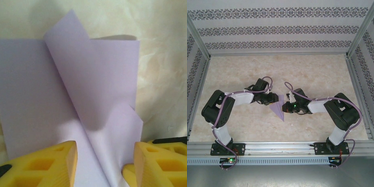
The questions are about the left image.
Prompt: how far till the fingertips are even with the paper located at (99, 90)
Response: 29 millimeters.

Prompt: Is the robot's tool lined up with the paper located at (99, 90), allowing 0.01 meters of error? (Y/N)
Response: N.

